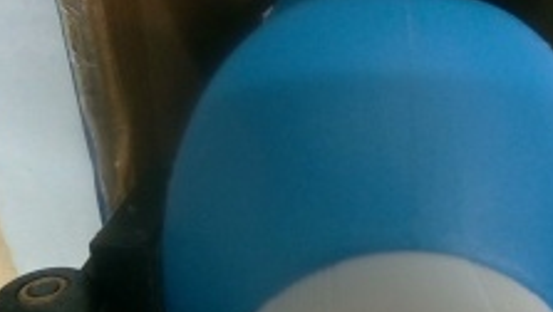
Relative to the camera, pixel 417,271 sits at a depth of 0.057m.
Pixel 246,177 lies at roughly 0.069m from the camera.
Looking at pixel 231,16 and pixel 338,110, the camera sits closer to pixel 338,110.
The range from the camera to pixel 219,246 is 0.070m.
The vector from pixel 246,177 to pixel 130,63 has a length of 0.045m.
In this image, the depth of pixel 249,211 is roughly 0.068m.
